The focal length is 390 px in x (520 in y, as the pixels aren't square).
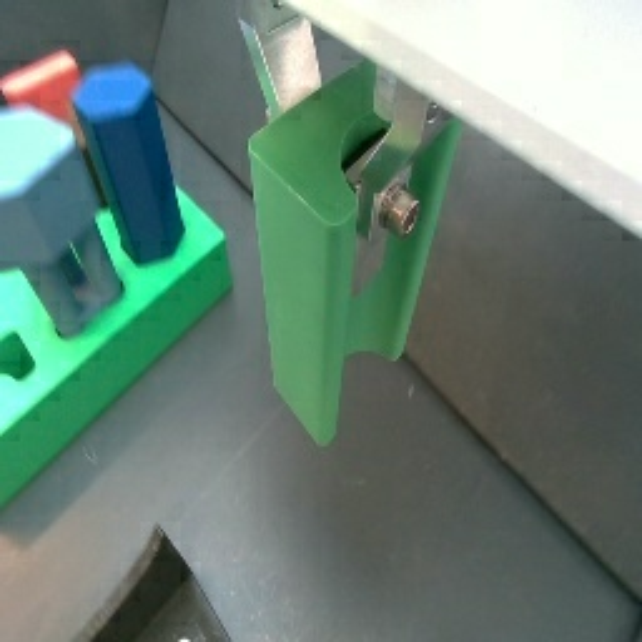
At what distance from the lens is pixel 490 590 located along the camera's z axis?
0.860 feet

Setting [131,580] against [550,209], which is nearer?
[131,580]

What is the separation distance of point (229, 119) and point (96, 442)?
0.952ft

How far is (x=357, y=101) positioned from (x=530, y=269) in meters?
0.215

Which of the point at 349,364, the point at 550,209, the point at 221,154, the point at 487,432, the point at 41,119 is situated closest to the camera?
the point at 41,119

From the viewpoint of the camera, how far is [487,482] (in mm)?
296

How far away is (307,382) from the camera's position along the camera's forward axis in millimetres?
164

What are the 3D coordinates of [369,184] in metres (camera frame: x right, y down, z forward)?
(0.017, -0.031, 0.120)

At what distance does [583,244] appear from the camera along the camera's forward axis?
10.58 inches

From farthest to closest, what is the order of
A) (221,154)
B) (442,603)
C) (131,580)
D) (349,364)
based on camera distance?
(221,154) > (349,364) > (442,603) > (131,580)

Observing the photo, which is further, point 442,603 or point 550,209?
point 550,209

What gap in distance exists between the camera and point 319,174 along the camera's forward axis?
0.116m

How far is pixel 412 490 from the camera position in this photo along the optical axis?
0.291 m

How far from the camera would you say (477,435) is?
0.311 m

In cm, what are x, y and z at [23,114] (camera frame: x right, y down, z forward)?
(-17.4, -9.3, 23.3)

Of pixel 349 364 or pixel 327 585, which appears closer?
pixel 327 585

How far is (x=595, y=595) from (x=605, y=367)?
0.116 metres

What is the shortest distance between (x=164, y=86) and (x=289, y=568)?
0.460 metres

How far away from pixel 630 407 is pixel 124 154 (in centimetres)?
35.7

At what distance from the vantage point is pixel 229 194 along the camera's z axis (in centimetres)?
43.4

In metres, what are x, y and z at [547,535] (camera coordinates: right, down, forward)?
(0.169, 0.116, 0.280)

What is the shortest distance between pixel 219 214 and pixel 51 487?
241 millimetres

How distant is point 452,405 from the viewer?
0.317 m
